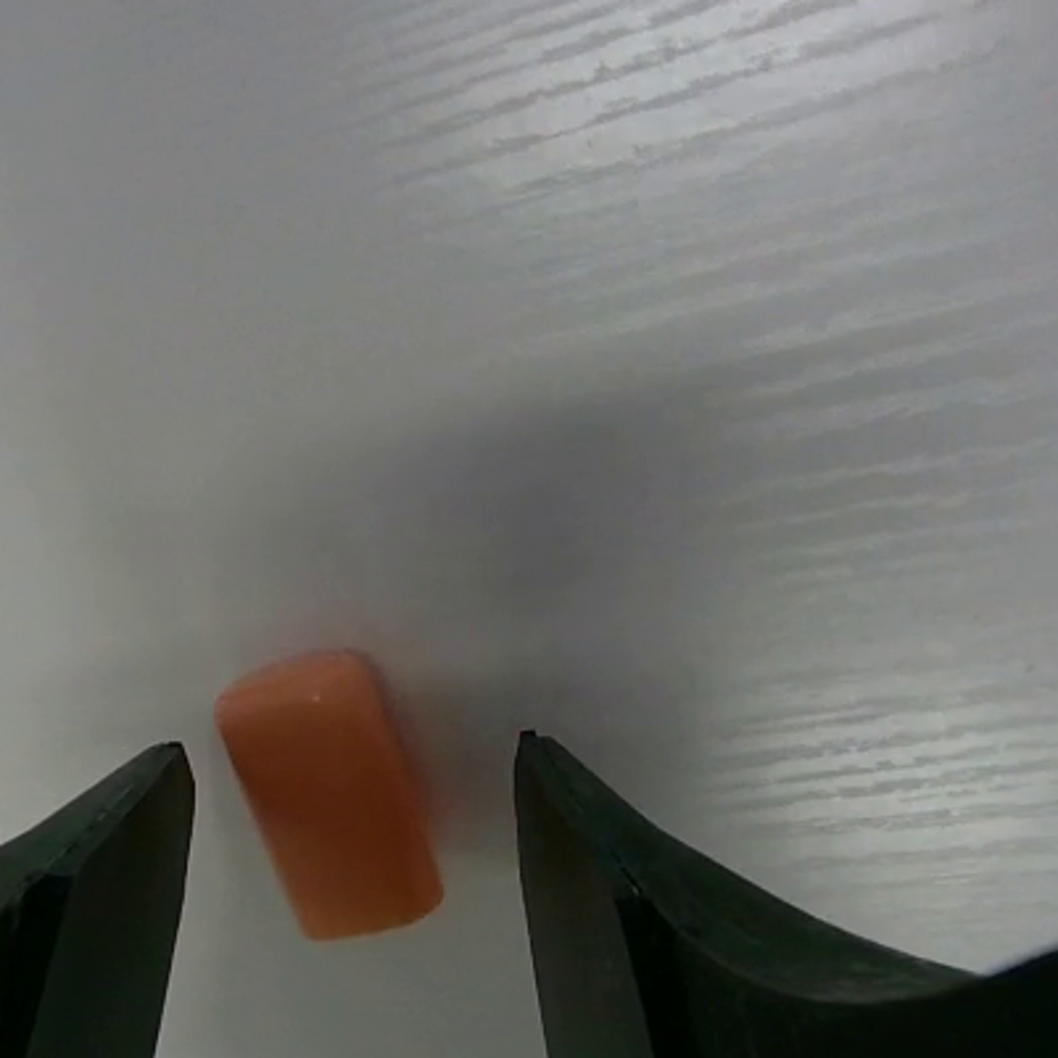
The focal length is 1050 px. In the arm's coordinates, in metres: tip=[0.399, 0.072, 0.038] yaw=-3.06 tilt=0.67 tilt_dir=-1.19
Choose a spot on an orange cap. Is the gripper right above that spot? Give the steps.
Orange cap: pixel (328, 790)
Where the gripper would land: (353, 759)
Offset right in the image: about -0.003 m
Offset up in the image: about -0.005 m
Image right, in the arm's axes = (cos(yaw), sin(yaw)) = (cos(-3.06), sin(-3.06)) = (-0.997, -0.082)
Image up, in the arm's axes = (-sin(yaw), cos(yaw)) = (0.082, -0.997)
Move = offset right * image right + offset up * image up = -0.003 * (-0.997, -0.082) + (-0.005) * (0.082, -0.997) = (0.003, 0.005) m
New position = tip + move = (0.399, 0.072) + (0.003, 0.005) = (0.402, 0.077) m
Distance to move = sqrt(0.003^2 + 0.005^2) = 0.006 m
Lined up (within 0.02 m)? 0.006 < 0.02, so yes
